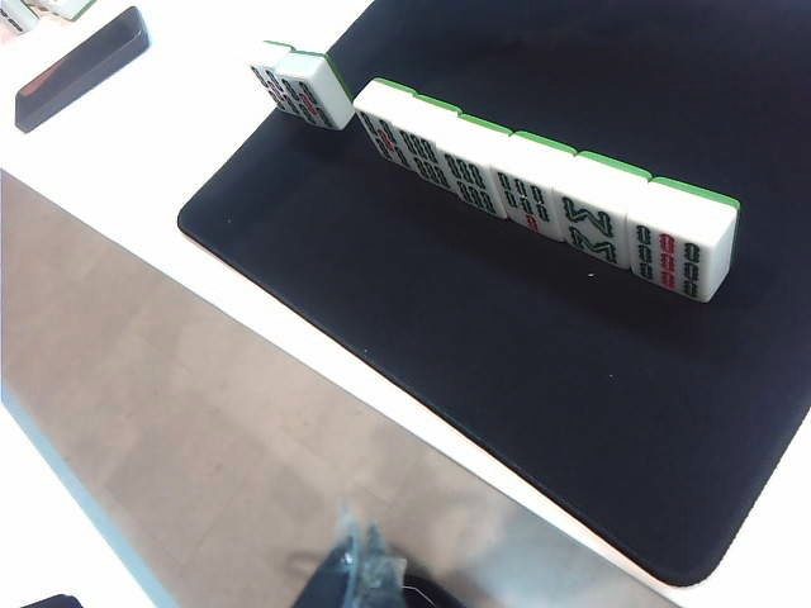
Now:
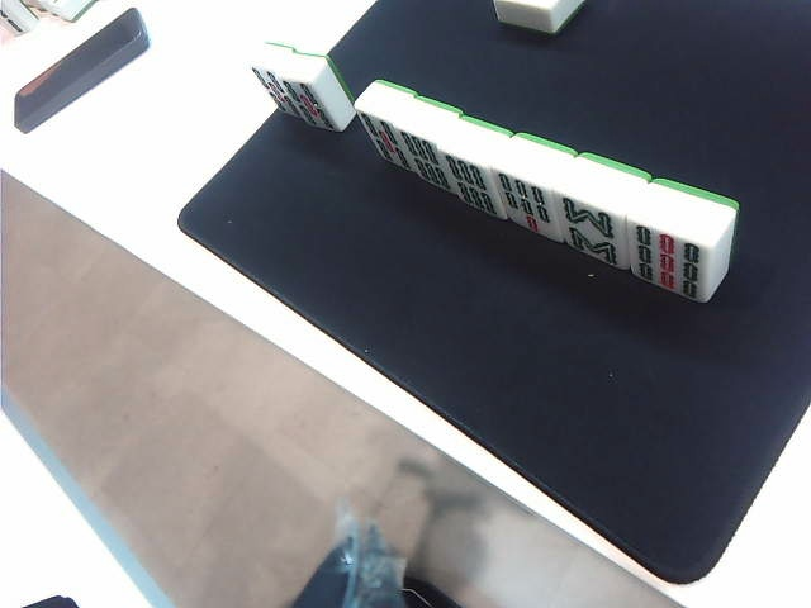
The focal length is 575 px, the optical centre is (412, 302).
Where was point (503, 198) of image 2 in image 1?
[503, 197]
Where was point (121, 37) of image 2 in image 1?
[121, 36]
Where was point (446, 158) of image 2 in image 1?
[445, 157]
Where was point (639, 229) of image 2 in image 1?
[639, 229]
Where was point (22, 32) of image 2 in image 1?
[22, 31]
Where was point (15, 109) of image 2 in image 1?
[16, 109]
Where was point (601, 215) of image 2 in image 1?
[600, 215]
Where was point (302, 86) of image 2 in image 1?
[301, 85]
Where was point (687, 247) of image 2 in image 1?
[687, 247]
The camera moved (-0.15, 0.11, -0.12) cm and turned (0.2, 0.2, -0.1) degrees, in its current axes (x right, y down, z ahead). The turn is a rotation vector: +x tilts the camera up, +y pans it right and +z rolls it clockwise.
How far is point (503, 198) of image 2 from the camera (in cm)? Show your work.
In image 1: (503, 197)
Lens distortion: small
With the camera's turn undone = (503, 197) rotated by (-0.2, -0.2, 0.1) degrees = (501, 199)
Parallax in x = 501 - 503 = -2 px, too small to triangulate
Depth ≈ 27.4 cm
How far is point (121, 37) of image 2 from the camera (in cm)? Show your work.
In image 1: (121, 36)
Lens distortion: small
With the camera's turn undone = (121, 36) rotated by (-0.2, -0.2, 0.1) degrees = (119, 37)
Parallax in x = 119 - 121 = -2 px, too small to triangulate
Depth ≈ 55.2 cm
